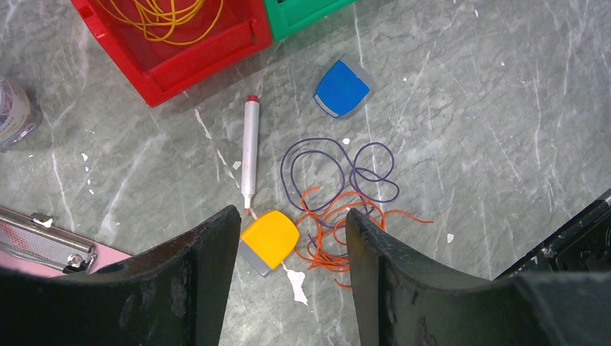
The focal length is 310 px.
tool tip to the small jar (cm): 23.6
lateral correction for the white marker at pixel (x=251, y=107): left
gripper advance to level with the green bin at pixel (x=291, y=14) (cm): 19.6
side shift to align with the green bin (cm; positive means left): +0.7
